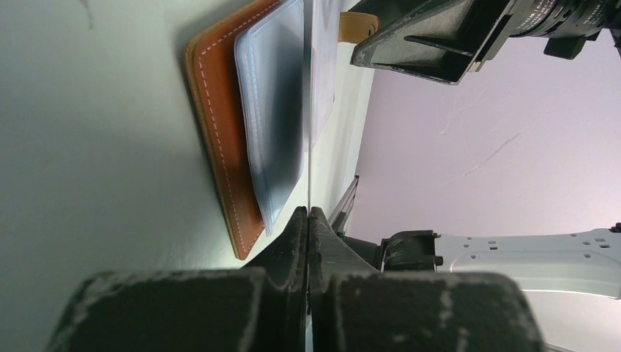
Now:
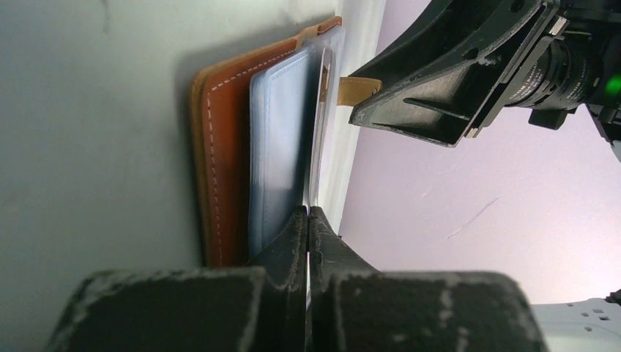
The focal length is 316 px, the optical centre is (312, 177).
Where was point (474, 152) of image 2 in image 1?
[494, 86]
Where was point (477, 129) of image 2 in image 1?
[480, 63]
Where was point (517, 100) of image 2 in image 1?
[526, 29]
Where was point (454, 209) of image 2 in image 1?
[472, 146]
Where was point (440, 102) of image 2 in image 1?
[443, 38]
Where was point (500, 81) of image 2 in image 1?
[506, 13]
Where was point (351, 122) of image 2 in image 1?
[353, 62]
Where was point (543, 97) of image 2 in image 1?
[555, 25]
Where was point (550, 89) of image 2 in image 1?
[563, 15]
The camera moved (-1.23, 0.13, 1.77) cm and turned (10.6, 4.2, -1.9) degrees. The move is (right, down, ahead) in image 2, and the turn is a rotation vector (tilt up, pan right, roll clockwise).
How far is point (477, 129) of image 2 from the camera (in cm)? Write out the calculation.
Match in image 1: (480, 63)
Lens distortion: small
With the camera's turn undone = (480, 63) rotated by (-10.6, -4.2, 1.9) degrees = (447, 133)
Disparity in x = 447 − 477 = -30 px
Pixels from centre = 447 − 312 = 135 px
Depth = (focal length × move right − pixels from centre × move ahead) / disparity = (316 × (-1.23) − 135 × 1.77) / (-30) = (-388.68 − 238.95) / (-30) = -627.63 / (-30) = 20.9 cm
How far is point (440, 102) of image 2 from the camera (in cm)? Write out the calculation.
Match in image 1: (443, 38)
Lens distortion: small
With the camera's turn undone = (443, 38) rotated by (-10.6, -4.2, 1.9) degrees = (413, 109)
Disparity in x = 413 − 440 = -27 px
Pixels from centre = 413 − 312 = 101 px
Depth = (focal length × move right − pixels from centre × move ahead) / disparity = (316 × (-1.23) − 101 × 1.77) / (-27) = (-388.68 − 178.77) / (-27) = -567.45 / (-27) = 21.0 cm
